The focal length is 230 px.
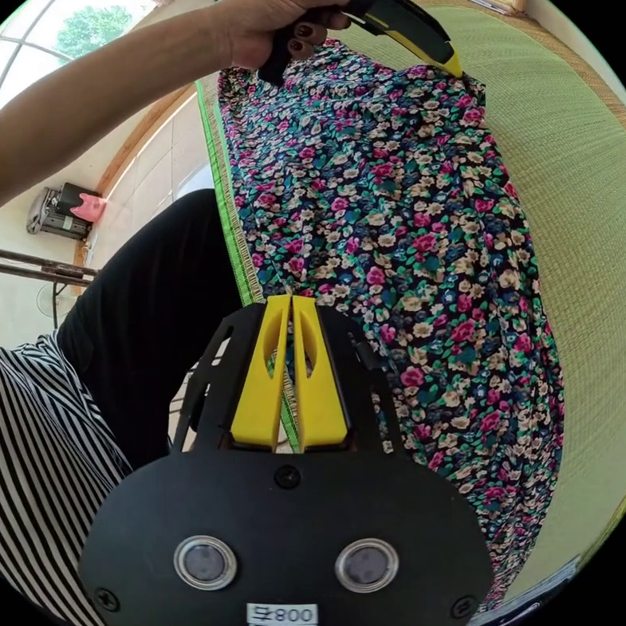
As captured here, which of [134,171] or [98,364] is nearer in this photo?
[98,364]

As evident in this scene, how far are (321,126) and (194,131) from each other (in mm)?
1804

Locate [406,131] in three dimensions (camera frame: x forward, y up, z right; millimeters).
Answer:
(172, 178, 98)

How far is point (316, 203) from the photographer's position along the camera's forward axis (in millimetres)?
203

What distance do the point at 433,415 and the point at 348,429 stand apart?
14.6 cm

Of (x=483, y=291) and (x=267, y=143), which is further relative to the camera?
(x=267, y=143)

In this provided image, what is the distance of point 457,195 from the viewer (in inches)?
6.28

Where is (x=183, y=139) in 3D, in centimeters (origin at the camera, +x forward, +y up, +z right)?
(129.7, 140.4, -100.8)

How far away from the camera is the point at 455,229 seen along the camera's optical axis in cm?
16.3

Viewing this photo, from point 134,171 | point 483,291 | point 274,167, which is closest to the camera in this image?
point 483,291

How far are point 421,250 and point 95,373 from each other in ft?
1.279

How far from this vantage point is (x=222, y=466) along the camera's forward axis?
0.045 metres

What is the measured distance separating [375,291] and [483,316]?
0.093 m

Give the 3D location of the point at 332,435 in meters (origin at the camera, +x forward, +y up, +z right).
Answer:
(0.062, -0.036, 0.007)

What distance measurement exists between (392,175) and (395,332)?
0.143 metres

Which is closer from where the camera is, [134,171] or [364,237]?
[364,237]

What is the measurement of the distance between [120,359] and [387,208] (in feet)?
1.139

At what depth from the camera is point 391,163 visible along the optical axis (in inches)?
7.11

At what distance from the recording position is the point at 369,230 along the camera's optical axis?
0.188 m

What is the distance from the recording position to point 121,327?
0.732 ft

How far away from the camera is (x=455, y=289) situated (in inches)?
6.45

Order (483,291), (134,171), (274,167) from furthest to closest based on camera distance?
1. (134,171)
2. (274,167)
3. (483,291)

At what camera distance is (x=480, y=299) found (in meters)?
0.156
